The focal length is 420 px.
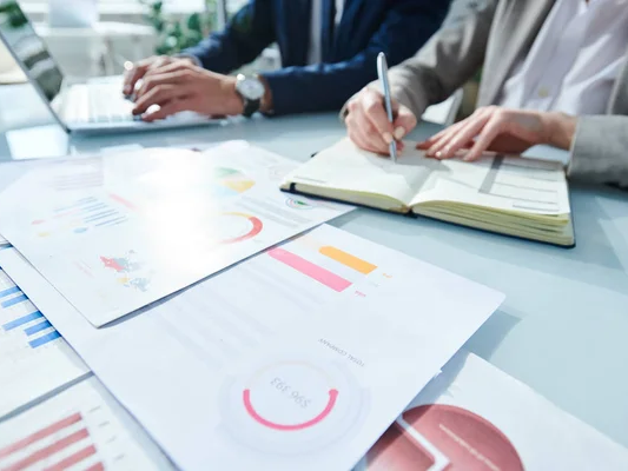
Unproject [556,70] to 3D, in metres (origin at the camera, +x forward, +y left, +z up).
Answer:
(0.82, -0.47, 0.32)

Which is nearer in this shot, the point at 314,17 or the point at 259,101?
the point at 259,101

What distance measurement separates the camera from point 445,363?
27 centimetres

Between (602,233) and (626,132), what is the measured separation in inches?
7.8

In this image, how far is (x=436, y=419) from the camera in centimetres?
24

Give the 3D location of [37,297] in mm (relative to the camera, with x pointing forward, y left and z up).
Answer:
(319, 208, -46)

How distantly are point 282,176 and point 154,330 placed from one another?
334mm

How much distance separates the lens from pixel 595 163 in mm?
570

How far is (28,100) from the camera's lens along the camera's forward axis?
0.92 m

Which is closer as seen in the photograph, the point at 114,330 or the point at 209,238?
the point at 114,330

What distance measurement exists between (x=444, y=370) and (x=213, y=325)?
0.16 m

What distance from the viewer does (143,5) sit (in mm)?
3154

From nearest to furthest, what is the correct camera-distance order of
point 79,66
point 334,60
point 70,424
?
1. point 70,424
2. point 334,60
3. point 79,66

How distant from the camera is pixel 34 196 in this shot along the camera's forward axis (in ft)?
1.61

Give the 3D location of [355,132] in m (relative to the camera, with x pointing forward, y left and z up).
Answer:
(0.65, -0.06, 0.16)

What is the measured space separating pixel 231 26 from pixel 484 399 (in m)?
1.31

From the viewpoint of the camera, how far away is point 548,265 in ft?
1.33

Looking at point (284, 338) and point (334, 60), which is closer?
point (284, 338)

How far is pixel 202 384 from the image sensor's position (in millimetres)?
249

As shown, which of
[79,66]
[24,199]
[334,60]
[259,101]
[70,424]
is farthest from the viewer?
[79,66]

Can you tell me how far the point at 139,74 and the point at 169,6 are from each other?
2.89 m

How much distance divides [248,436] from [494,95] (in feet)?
2.91

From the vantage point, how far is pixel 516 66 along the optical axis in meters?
0.86
